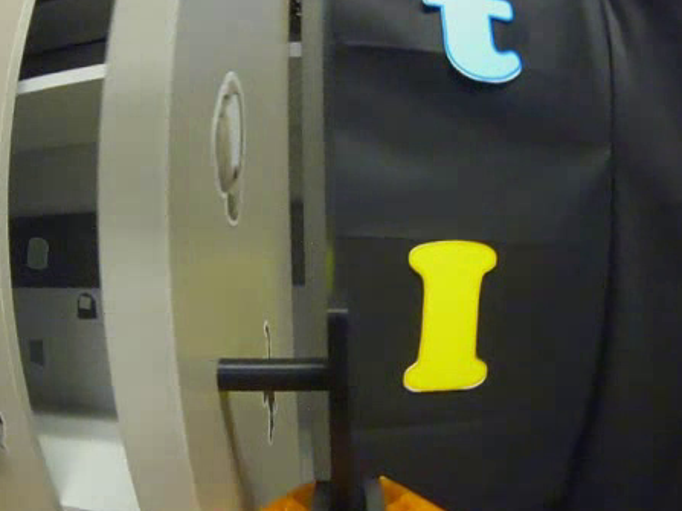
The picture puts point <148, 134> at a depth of eighty millimetres.
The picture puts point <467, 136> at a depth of eight hundred fifty-three millimetres.
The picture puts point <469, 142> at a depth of eight hundred fifty-five millimetres.
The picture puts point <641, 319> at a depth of eight hundred thirty-five millimetres.
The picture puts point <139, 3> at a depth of seventy-eight millimetres.
